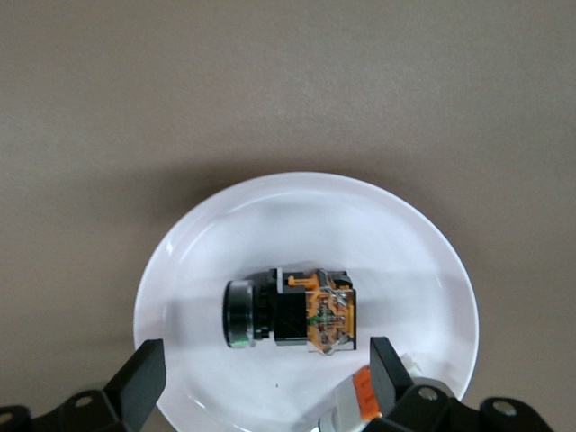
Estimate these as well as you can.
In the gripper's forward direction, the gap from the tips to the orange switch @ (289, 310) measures 1.3 cm.
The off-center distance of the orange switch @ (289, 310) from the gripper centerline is 1.1 cm to the right.
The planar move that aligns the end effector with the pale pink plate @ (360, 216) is 4.9 cm to the right and 5.7 cm up.
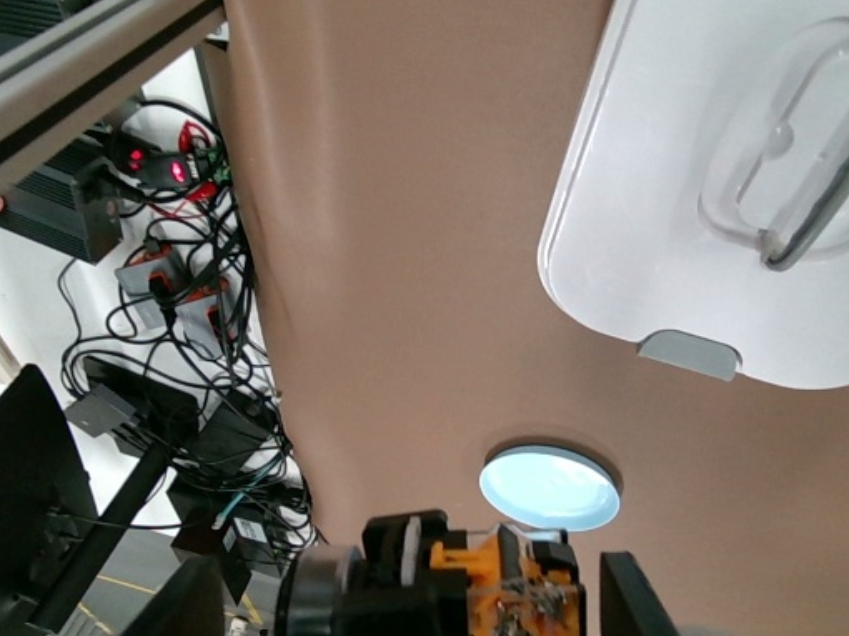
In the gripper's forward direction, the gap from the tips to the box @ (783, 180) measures 18.1 cm.
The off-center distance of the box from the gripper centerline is 18.3 cm to the right.
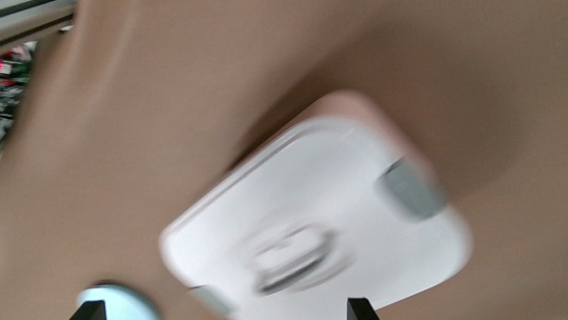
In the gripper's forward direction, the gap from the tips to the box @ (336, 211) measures 25.4 cm.
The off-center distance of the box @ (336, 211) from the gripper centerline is 9.8 cm to the right.
